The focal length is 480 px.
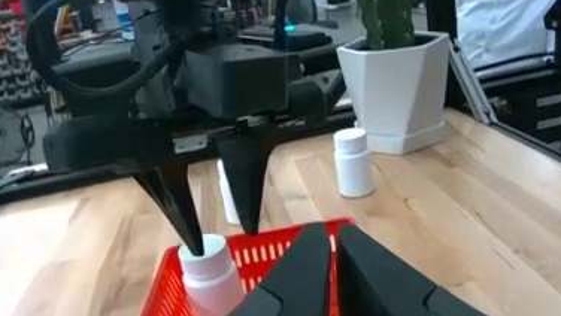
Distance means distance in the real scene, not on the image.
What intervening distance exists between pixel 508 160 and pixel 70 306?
47.8 centimetres

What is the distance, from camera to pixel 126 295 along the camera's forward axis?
44.0 centimetres

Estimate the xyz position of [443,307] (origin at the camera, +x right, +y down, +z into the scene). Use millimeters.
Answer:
(23, 21, 67)

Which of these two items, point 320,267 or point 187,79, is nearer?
point 320,267

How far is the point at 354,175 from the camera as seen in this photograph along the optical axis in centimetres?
53.0

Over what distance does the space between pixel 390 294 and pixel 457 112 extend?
0.69m

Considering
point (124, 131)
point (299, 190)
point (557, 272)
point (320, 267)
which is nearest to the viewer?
point (320, 267)

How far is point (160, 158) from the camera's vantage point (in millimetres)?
280

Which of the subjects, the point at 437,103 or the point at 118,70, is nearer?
the point at 118,70

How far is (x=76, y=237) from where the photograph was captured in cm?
56.3

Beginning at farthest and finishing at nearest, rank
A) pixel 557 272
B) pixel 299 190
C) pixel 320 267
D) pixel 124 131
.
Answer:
pixel 299 190, pixel 557 272, pixel 124 131, pixel 320 267

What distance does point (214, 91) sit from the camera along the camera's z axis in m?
0.25

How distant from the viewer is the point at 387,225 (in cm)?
46.6

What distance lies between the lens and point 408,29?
0.61m

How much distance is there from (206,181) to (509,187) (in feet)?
1.23

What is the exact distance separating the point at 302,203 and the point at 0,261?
346 millimetres

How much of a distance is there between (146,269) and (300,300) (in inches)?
17.13

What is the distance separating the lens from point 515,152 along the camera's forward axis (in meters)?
0.55

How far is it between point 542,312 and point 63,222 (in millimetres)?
532

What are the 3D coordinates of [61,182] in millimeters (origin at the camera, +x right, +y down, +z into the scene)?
(-319, 36, 708)

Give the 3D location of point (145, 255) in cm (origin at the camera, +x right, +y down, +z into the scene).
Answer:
(-13.9, 10.1, 49.8)

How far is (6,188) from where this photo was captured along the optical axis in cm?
72.4

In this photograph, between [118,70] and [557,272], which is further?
[557,272]
